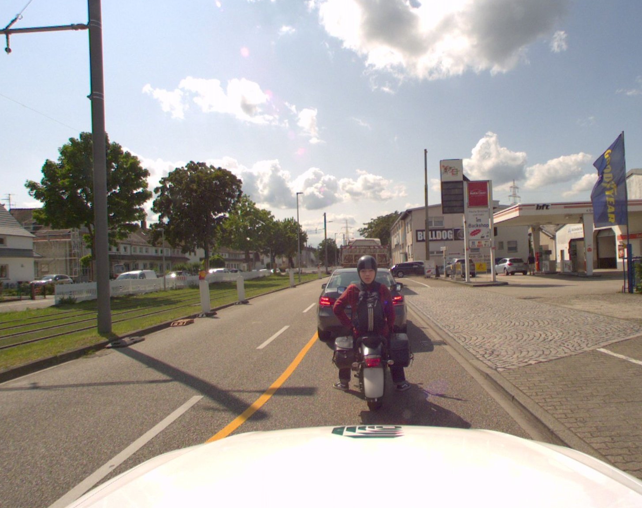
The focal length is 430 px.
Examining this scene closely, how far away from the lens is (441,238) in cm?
4854

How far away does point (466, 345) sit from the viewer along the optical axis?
7.47 meters

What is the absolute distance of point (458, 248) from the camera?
48283mm

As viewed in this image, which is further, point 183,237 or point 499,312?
point 183,237

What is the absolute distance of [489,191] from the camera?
81.1 feet

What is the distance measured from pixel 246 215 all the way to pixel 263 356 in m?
54.2

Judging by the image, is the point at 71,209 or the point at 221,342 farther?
the point at 71,209

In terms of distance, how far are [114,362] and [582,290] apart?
17630 mm

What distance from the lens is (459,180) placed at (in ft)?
81.5

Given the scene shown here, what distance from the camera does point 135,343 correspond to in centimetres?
997

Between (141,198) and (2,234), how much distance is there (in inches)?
951

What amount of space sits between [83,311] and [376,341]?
18.6 meters

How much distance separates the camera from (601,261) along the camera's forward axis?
39.3 meters

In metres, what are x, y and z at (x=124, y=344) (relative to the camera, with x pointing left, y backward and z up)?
(4.19, -9.64, -1.93)

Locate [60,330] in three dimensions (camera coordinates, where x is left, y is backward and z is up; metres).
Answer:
(7.39, -13.01, -2.18)

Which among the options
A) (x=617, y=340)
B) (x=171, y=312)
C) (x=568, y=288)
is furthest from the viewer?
(x=568, y=288)

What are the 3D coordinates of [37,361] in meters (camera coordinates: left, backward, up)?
(4.85, -7.87, -1.83)

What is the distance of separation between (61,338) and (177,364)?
549 cm

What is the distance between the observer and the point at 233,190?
144 feet

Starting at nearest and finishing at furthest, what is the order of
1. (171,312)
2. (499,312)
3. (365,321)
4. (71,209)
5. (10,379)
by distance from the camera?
(365,321)
(10,379)
(499,312)
(171,312)
(71,209)

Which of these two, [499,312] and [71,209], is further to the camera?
[71,209]

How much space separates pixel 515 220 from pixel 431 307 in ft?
71.1

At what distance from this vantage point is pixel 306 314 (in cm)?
1332
